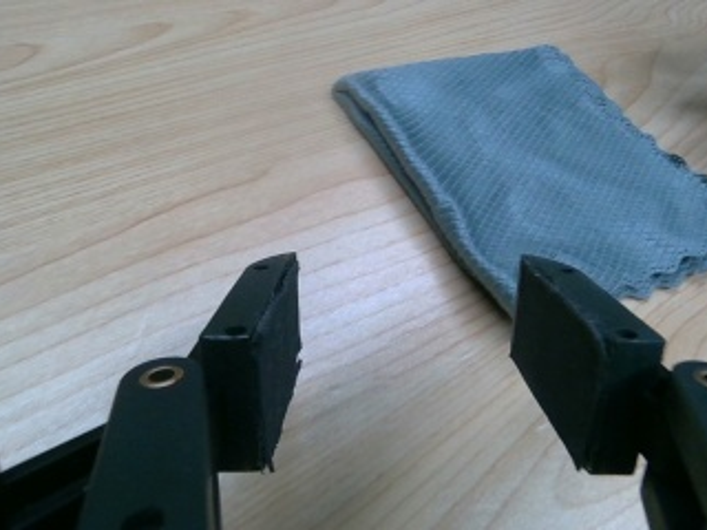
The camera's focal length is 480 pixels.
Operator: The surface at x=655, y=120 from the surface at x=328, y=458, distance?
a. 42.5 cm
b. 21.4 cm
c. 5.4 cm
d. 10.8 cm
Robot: b
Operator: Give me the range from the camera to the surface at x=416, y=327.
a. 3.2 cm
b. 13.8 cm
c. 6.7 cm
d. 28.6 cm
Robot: b
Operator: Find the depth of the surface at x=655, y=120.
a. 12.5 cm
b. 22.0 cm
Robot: b
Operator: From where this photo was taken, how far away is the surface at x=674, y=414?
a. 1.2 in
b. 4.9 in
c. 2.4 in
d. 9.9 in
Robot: c
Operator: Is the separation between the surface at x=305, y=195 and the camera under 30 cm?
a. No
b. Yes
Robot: b
